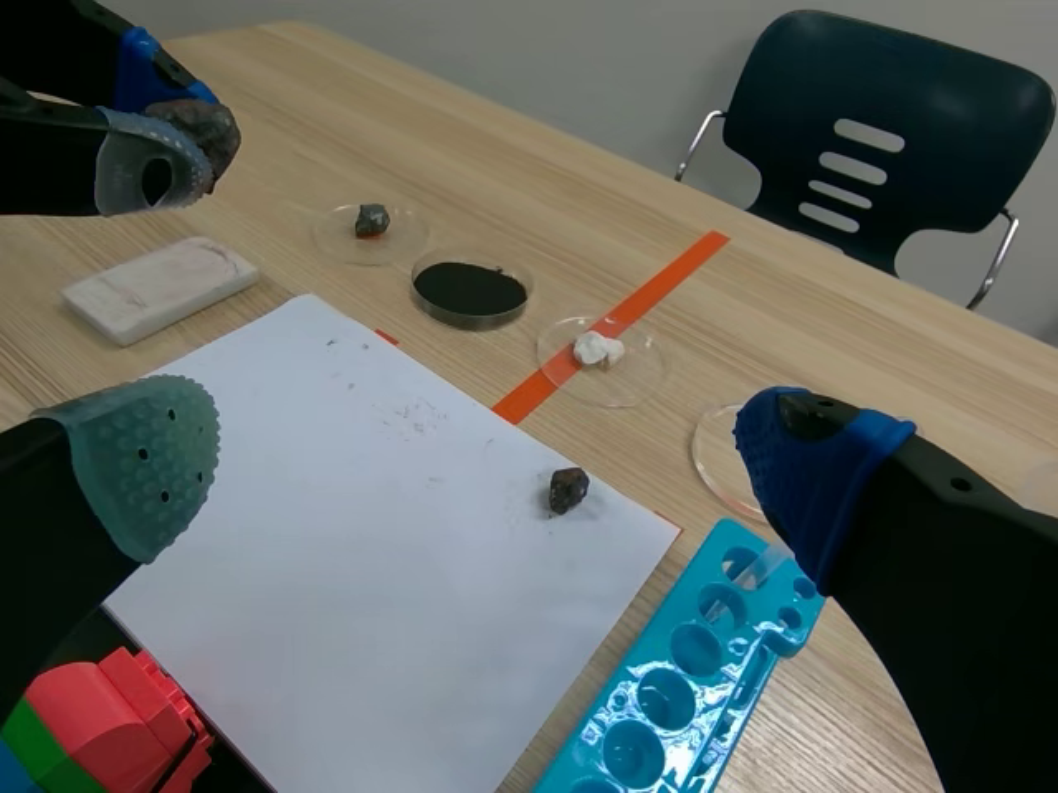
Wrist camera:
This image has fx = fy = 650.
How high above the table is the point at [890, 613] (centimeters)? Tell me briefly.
Measured up from the table, the point at [890, 613] is at 21.9cm.

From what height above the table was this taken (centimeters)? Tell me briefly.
The camera is 29.2cm above the table.

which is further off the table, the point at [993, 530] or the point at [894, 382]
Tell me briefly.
Of the point at [993, 530] and the point at [894, 382], the point at [993, 530] is higher.

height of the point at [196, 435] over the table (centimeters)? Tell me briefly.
Relative to the table, the height of the point at [196, 435] is 21.0cm.

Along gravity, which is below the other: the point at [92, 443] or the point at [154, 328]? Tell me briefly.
The one that's lower is the point at [154, 328].

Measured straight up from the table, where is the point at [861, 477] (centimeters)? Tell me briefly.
The point at [861, 477] is 22.8cm above the table.

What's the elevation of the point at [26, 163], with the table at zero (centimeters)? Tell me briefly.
Relative to the table, the height of the point at [26, 163] is 20.8cm.

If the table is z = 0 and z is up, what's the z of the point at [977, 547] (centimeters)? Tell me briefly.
The point at [977, 547] is 23.8cm above the table.

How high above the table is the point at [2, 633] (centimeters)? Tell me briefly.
The point at [2, 633] is 21.3cm above the table.

